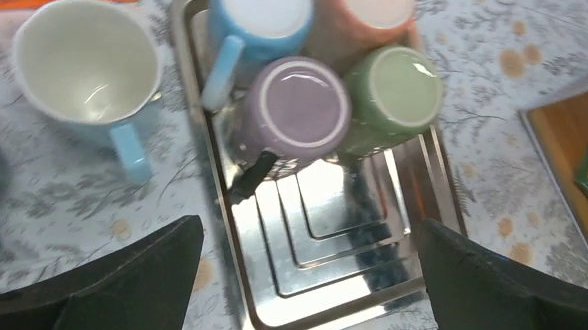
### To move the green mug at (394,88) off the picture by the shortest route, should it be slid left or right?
Right

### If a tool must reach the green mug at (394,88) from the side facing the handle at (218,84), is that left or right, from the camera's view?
Left

